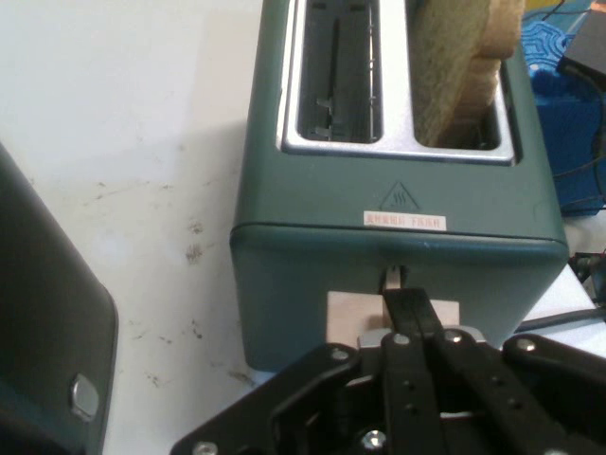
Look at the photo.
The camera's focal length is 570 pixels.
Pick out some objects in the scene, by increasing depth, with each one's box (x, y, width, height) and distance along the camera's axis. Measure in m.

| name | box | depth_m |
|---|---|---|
| green toaster | [231, 0, 337, 371] | 0.217 |
| bread slice | [410, 0, 115, 147] | 0.246 |
| blue plastic object | [522, 22, 84, 194] | 0.816 |

